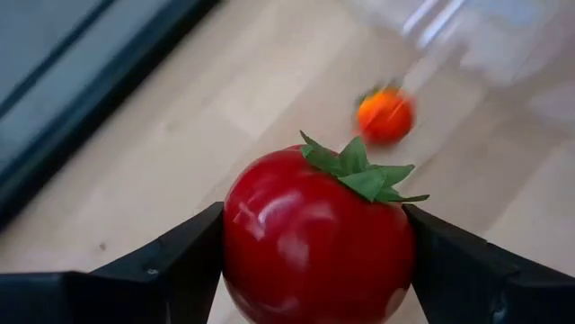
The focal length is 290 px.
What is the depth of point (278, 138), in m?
0.198
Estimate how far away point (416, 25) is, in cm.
20.1
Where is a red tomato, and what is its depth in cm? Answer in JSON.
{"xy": [320, 255], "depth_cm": 7.8}
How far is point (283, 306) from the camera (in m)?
0.080
